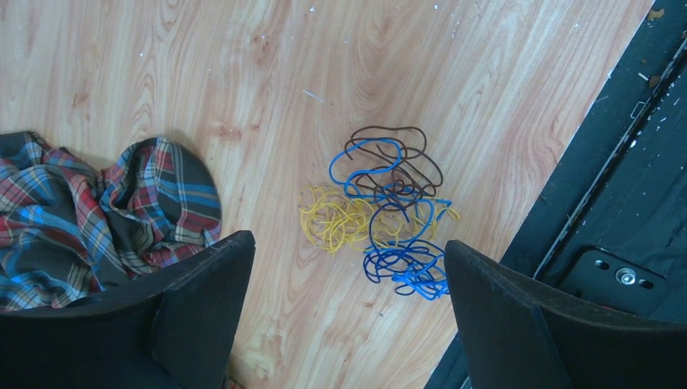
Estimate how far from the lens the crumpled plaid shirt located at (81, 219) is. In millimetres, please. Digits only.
333
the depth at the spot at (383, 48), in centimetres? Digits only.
28.9
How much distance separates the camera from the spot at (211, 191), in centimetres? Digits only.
35.5
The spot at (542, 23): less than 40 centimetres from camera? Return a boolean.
true
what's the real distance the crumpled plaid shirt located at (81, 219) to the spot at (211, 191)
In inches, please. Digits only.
4.9
